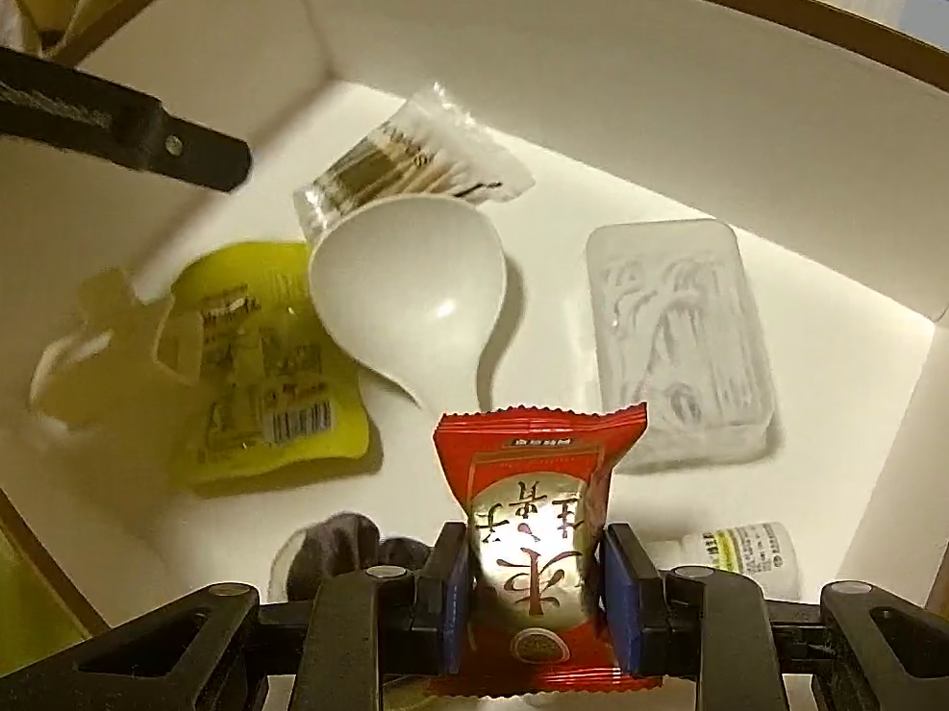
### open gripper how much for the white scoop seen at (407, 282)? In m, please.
Roughly 0.072 metres

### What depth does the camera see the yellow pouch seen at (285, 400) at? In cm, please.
Roughly 25.5 centimetres

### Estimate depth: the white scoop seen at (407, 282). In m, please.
Roughly 0.268 metres

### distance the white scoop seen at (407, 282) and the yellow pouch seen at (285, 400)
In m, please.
Roughly 0.063 metres

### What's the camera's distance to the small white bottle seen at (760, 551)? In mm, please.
Roughly 195 millimetres

